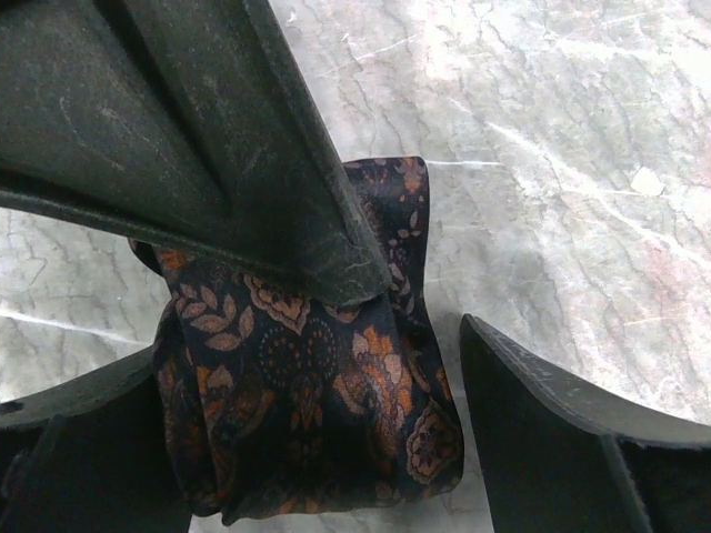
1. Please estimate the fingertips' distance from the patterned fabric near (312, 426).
Roughly 5.3 cm.
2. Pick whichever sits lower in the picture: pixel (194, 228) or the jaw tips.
The jaw tips.
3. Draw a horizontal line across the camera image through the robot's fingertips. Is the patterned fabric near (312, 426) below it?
Yes.
